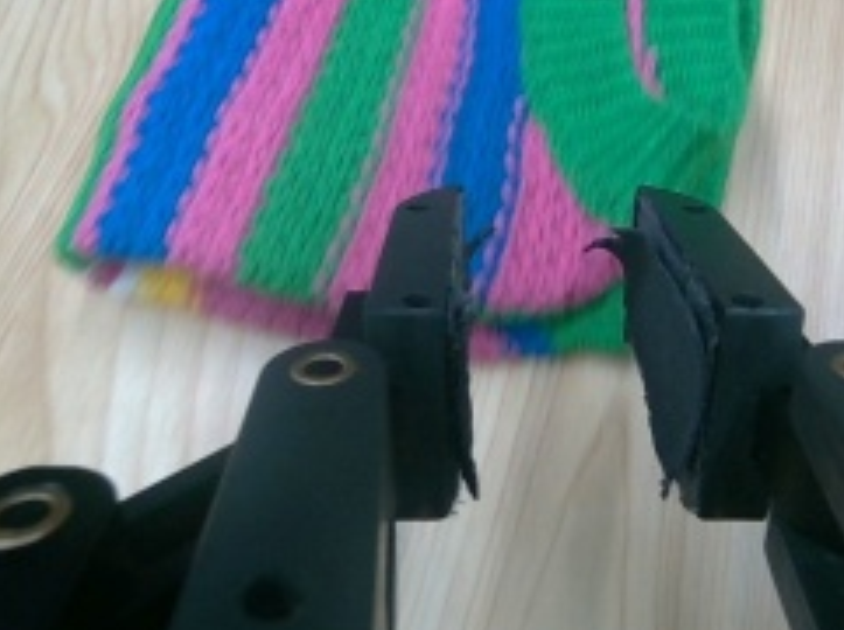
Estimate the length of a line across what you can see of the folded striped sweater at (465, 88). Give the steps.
Physical span ≈ 14.3 cm
Edges: (131, 67), (743, 106)
Apparent span = √((743 − 131)² + (106 − 67)²) = 613 px
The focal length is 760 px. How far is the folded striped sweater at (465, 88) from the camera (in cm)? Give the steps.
Distance from the camera = focal length × physical span / apparent span = 760 × 14.3 / 613 = 17.7 cm
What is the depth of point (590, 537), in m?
0.134
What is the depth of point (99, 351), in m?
0.165
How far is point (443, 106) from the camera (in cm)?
16.6
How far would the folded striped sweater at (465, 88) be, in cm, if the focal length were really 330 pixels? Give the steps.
Distance from the camera = focal length × physical span / apparent span = 330 × 14.3 / 613 = 7.7 cm
